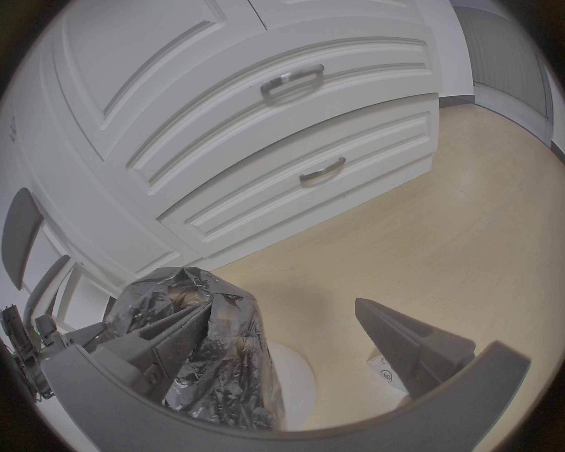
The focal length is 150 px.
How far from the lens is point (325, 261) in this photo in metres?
0.359

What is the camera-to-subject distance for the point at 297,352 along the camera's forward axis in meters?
0.250

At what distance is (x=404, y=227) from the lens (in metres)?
0.319

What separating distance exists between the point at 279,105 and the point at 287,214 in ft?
0.788

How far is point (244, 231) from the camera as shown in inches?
15.37

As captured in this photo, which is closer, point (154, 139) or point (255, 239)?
point (154, 139)

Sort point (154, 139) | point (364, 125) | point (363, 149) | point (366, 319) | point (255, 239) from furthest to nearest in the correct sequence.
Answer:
point (255, 239) → point (363, 149) → point (364, 125) → point (154, 139) → point (366, 319)

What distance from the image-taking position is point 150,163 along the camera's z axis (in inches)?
8.71

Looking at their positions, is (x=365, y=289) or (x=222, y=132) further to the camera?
(x=365, y=289)

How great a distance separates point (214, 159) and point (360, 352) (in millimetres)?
437

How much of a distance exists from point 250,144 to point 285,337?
38.3 cm

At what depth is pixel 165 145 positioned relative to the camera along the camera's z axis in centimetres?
21.0

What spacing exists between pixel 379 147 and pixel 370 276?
0.293 m

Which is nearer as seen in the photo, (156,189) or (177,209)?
(156,189)

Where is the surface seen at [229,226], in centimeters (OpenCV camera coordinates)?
(-13.4, 0.0, 37.5)

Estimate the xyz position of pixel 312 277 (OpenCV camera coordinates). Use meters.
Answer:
(0.070, 0.121, 0.347)

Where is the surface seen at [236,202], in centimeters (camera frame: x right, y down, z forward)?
(-10.3, -5.4, 33.2)

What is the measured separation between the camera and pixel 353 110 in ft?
0.746

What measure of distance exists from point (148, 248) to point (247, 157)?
0.405 metres

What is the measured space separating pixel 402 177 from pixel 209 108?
515mm

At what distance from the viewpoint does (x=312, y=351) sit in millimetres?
240

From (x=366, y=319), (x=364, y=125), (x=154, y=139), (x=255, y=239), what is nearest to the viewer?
(x=366, y=319)

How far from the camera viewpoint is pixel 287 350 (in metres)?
0.257
